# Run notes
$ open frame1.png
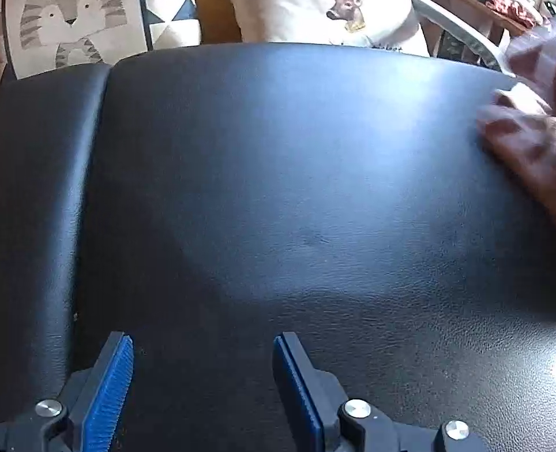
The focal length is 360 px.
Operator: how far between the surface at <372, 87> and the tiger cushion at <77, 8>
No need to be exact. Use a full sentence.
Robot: The distance of the surface at <372, 87> from the tiger cushion at <77, 8> is about 25 in.
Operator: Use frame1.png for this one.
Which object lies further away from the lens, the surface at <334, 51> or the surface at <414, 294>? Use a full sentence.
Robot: For the surface at <334, 51> versus the surface at <414, 294>, the deeper object is the surface at <334, 51>.
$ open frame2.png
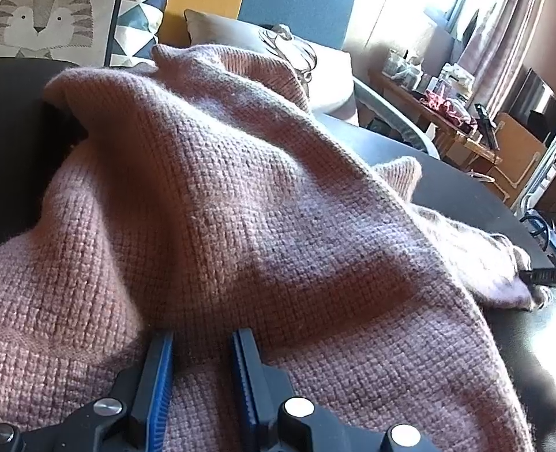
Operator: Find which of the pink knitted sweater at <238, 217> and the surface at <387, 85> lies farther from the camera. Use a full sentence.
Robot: Ranking the pink knitted sweater at <238, 217> and the surface at <387, 85> by depth, the farther comes out as the surface at <387, 85>.
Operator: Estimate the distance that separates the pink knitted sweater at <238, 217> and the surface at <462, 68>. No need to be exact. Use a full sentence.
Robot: The direct distance between the pink knitted sweater at <238, 217> and the surface at <462, 68> works out to 66 in.
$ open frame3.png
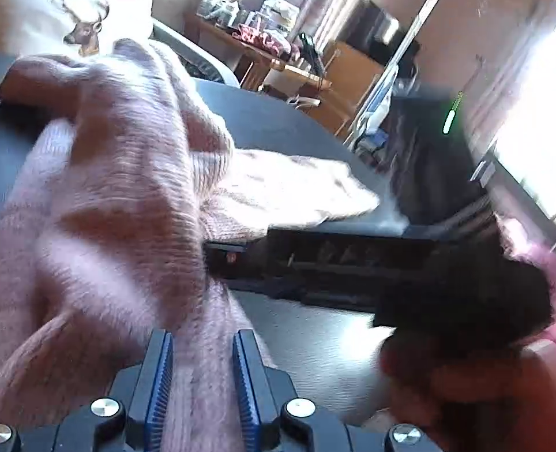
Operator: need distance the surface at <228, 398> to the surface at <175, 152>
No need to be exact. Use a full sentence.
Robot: The real-world distance between the surface at <228, 398> and the surface at <175, 152> is approximately 5 in.
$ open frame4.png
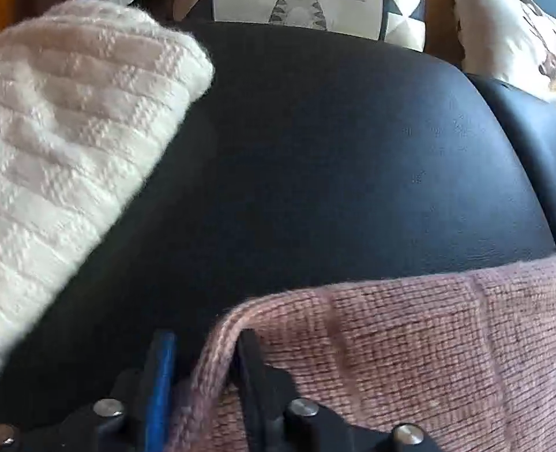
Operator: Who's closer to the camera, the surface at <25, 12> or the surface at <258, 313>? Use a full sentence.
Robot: For the surface at <25, 12> versus the surface at <258, 313>, closer to the camera is the surface at <258, 313>.
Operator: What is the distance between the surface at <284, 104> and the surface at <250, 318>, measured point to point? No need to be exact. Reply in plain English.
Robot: Straight-line distance, the surface at <284, 104> to the surface at <250, 318>: 5 in.
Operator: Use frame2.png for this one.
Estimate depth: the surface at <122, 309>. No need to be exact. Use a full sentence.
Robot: Seen from the camera, the surface at <122, 309> lies at a depth of 4 in.
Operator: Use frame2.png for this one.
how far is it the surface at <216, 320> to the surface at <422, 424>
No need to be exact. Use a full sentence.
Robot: From the surface at <216, 320> to the surface at <422, 424> it is 3 in.
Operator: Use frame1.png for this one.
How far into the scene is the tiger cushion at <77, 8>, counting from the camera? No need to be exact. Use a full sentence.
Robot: Seen from the camera, the tiger cushion at <77, 8> lies at a depth of 22 in.
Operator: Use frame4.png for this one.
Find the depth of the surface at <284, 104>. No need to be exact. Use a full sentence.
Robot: The surface at <284, 104> lies at roughly 8 in from the camera.
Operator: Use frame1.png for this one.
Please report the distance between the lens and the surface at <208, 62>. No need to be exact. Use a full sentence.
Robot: The estimated depth of the surface at <208, 62> from the camera is 14 in.
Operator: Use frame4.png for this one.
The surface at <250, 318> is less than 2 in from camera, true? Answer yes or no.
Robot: No
